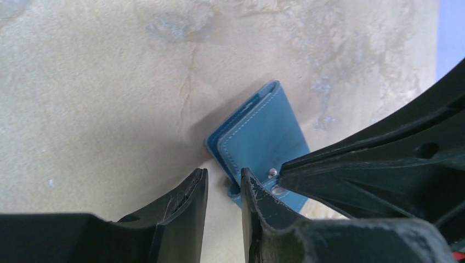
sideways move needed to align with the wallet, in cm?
right: 2.3 cm
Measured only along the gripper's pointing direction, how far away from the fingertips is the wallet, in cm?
2.8 cm
